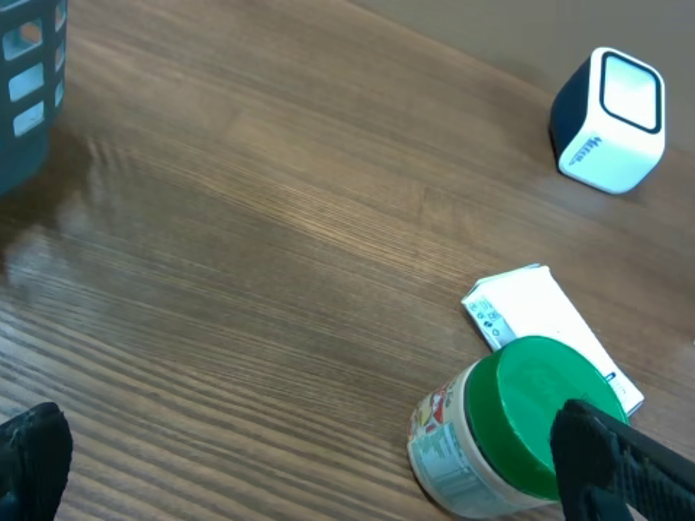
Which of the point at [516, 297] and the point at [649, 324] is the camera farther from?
point at [649, 324]
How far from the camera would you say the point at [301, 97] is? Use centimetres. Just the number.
41.0
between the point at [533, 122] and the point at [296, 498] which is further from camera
point at [533, 122]
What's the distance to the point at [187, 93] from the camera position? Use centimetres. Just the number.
35.7
